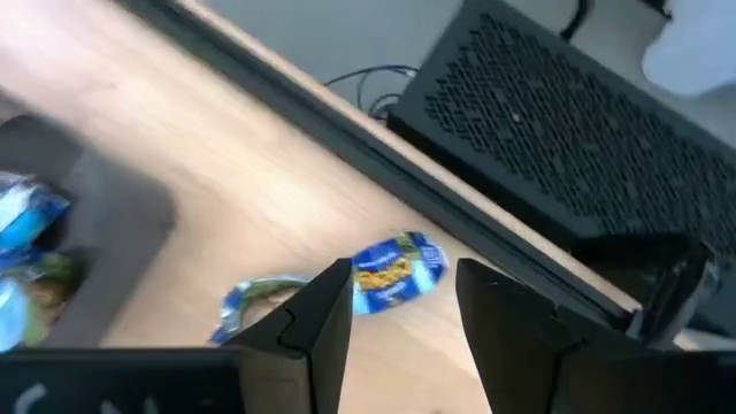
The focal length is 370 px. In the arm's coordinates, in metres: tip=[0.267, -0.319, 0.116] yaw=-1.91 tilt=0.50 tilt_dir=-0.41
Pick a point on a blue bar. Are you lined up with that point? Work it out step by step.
Blue bar: pixel (396, 268)
Where the gripper would land: (383, 268)
Offset right in the picture ≈ 0.006 m
Offset up in the picture ≈ 0.000 m
Picture right, in the arm's axes = (cos(yaw), sin(yaw)) = (cos(-1.91), sin(-1.91)) = (-0.333, -0.943)
Picture up, in the arm's axes = (-sin(yaw), cos(yaw)) = (0.943, -0.333)
Move = offset right * picture right + offset up * picture up = 0.006 * (-0.333, -0.943) + 0.000 * (0.943, -0.333) = (-0.002, -0.006) m
Target = tip + move = (0.267, -0.319) + (-0.002, -0.006) = (0.265, -0.325) m
Length of the move = sqrt((-0.002)^2 + (-0.006)^2) = 0.006 m
Lined up (within 0.02 m)? 0.006 < 0.02, so yes
